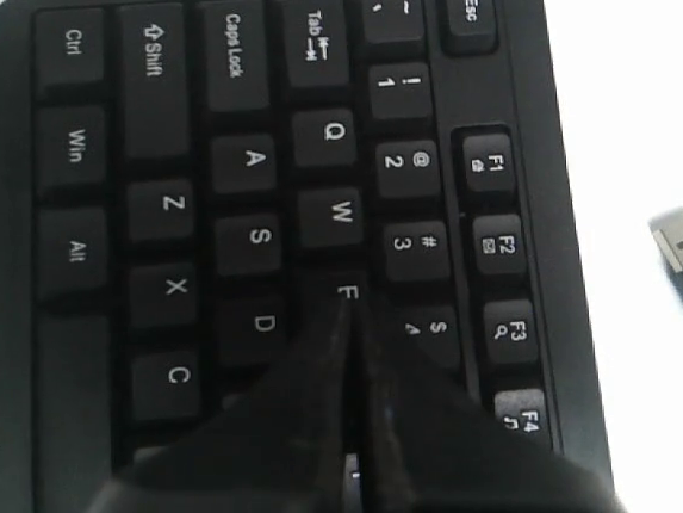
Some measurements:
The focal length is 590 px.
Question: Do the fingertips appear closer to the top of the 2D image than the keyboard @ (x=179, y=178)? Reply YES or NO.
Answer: NO

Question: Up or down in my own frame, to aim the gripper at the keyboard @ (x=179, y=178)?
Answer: up

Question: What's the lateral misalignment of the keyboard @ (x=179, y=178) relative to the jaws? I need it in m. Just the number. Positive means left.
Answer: 0.040

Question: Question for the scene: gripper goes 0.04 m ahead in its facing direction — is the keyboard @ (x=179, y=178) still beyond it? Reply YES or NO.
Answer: NO

